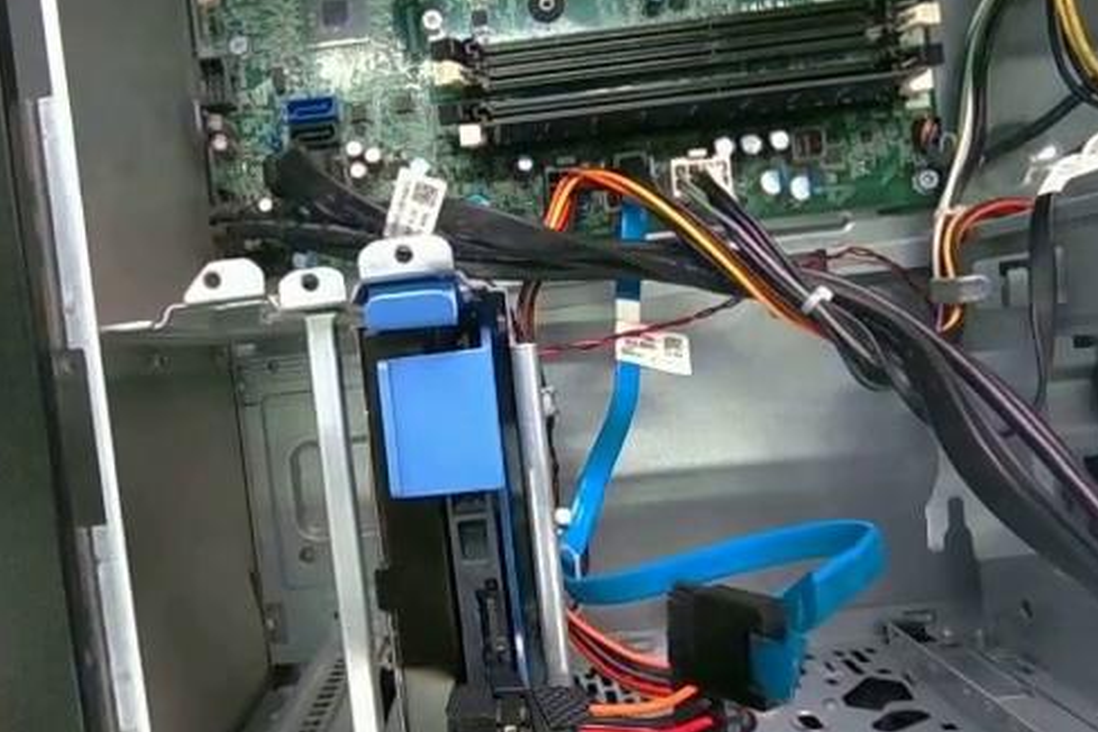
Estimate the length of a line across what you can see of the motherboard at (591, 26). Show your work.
Real size ~ 24.4 cm
Endpoints: (196, 26), (932, 26)
Apparent size = 932 - 196 = 736 px
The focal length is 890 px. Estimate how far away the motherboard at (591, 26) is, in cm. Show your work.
Depth = focal length * real size / apparent size = 890 * 24.4 / 736 = 29.5 cm
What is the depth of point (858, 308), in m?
0.25
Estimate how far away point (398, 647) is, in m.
0.17
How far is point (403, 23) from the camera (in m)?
0.30
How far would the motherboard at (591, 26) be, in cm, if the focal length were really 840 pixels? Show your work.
Depth = focal length * real size / apparent size = 840 * 24.4 / 736 = 27.8 cm
